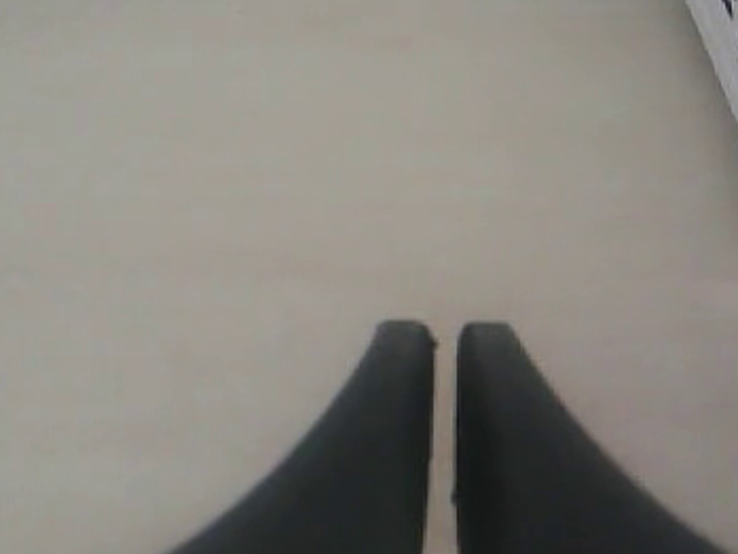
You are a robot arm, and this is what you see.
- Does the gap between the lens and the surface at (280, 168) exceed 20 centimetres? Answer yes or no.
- yes
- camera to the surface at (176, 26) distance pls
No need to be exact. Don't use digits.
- fifty-seven centimetres
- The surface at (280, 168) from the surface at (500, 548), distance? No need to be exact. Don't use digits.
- forty centimetres
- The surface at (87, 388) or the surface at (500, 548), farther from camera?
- the surface at (87, 388)
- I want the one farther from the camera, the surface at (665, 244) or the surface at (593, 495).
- the surface at (665, 244)
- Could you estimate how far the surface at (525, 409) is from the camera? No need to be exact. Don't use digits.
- ten centimetres
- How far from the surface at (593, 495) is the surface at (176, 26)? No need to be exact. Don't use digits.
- fifty-three centimetres
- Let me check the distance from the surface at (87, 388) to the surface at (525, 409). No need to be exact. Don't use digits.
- twenty-nine centimetres
